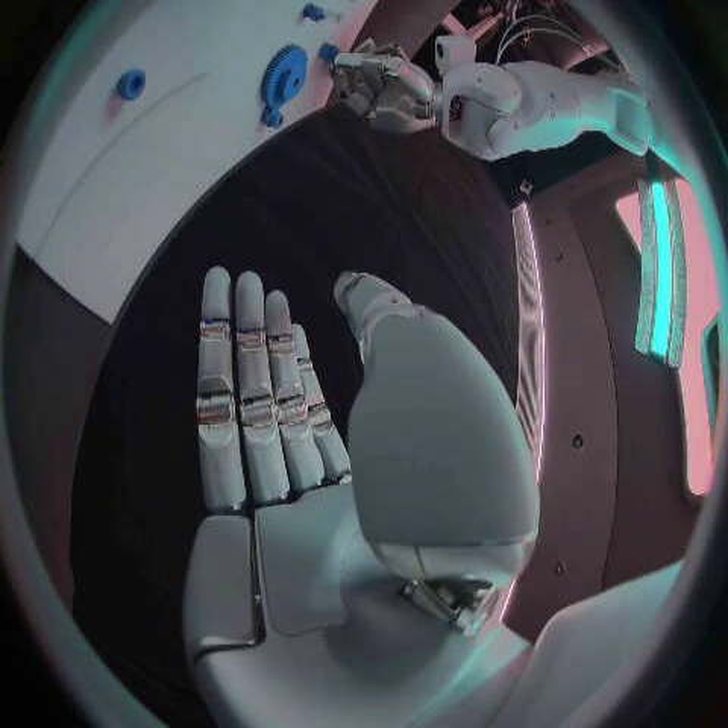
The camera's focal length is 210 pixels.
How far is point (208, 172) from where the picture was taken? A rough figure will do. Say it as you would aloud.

Fourteen centimetres.

